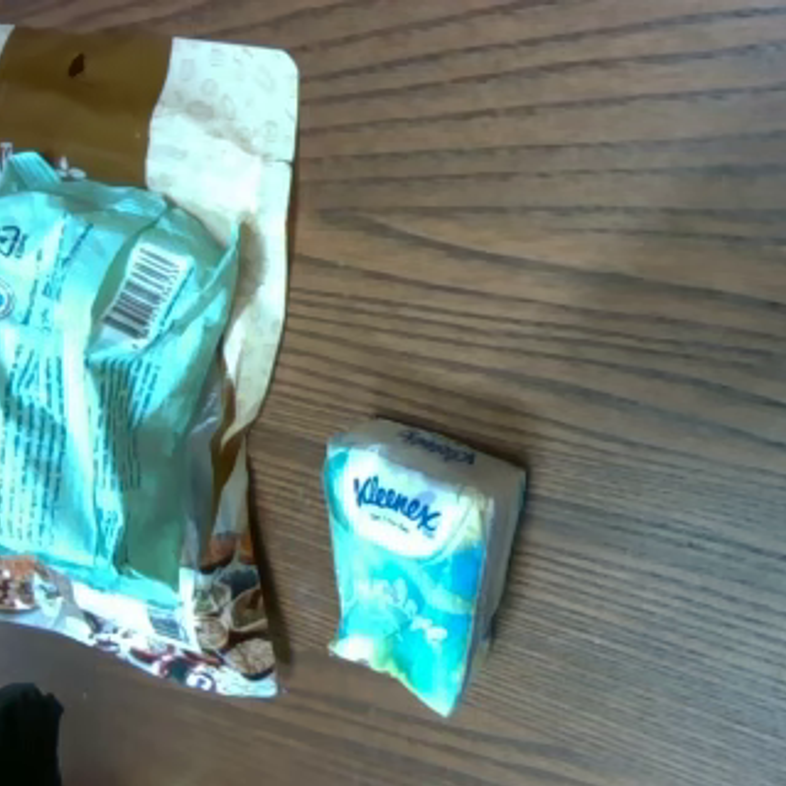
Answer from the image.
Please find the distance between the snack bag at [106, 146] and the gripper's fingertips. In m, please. 0.210 metres
